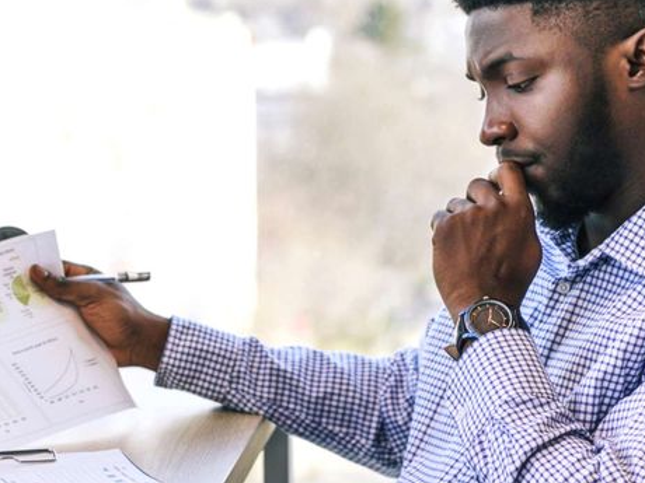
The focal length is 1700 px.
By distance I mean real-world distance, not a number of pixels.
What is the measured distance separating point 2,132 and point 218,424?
32.9 inches

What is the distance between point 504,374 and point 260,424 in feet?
1.47

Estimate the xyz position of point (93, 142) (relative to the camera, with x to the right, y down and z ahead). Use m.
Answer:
(-0.34, -0.15, 2.50)

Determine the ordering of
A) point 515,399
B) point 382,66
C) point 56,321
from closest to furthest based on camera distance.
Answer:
point 515,399
point 56,321
point 382,66

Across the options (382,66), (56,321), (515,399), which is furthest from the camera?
(382,66)

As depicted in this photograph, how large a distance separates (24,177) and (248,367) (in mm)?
745

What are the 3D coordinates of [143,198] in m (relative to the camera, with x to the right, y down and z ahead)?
(-0.26, -0.06, 2.51)

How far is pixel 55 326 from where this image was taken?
1831 millimetres

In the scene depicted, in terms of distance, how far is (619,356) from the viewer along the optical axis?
157 cm

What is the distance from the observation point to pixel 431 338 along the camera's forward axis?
1.90 m

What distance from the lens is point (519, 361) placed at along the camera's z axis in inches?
59.6

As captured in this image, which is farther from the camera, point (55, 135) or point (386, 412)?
point (55, 135)

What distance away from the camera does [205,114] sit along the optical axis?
8.15 ft

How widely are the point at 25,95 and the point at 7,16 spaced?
0.12 meters

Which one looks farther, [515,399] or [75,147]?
[75,147]

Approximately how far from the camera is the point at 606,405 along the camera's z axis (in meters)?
1.58

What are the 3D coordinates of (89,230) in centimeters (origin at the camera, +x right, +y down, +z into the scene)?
(-35, -2, 252)

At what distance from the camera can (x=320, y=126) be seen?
2.48 m

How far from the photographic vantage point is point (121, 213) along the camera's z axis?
8.24 ft

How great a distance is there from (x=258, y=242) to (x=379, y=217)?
18cm

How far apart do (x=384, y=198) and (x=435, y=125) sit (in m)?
0.13

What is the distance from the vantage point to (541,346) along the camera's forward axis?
1.72 m

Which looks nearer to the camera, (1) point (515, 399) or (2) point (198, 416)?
(1) point (515, 399)
